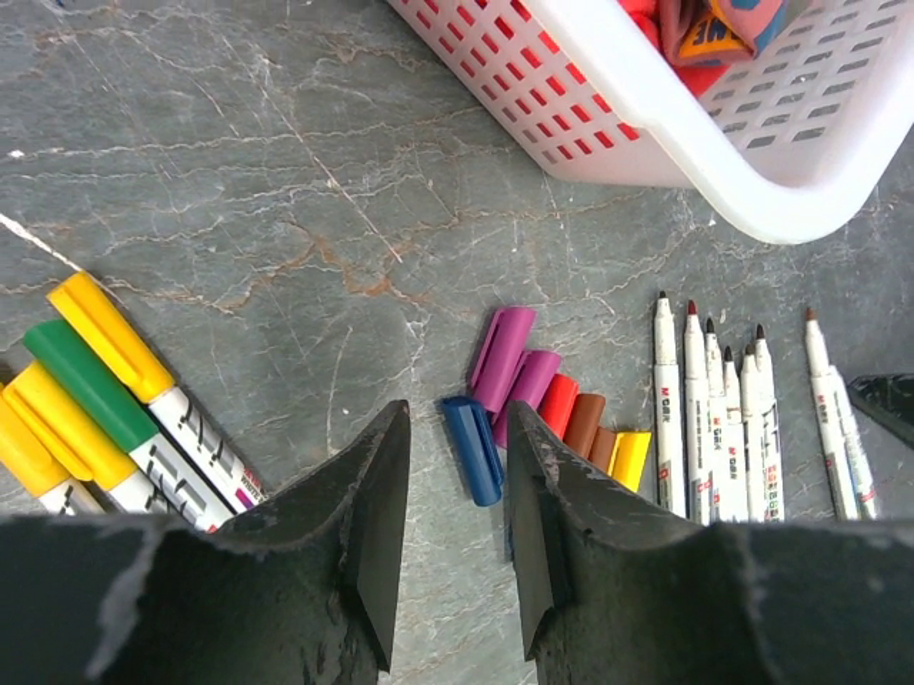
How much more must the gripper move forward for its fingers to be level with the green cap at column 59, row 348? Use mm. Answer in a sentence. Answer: Measured along the approach axis, the fingertips are short of the green cap at column 59, row 348 by 15 mm.
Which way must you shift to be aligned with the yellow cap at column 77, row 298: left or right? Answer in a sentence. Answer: To reach the yellow cap at column 77, row 298, the hand has to go left.
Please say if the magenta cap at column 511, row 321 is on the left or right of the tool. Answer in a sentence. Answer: To line up with the magenta cap at column 511, row 321, the gripper must shift right.
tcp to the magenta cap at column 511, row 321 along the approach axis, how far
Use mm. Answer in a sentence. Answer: Counting only the direction the gripper points, the magenta cap at column 511, row 321 is ahead of the jaw tips by 58 mm.
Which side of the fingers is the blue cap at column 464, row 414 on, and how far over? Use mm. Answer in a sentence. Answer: The left/right gap between the gripper fingers and the blue cap at column 464, row 414 measures 2 mm to the right.
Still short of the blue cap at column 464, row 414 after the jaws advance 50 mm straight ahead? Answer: nope
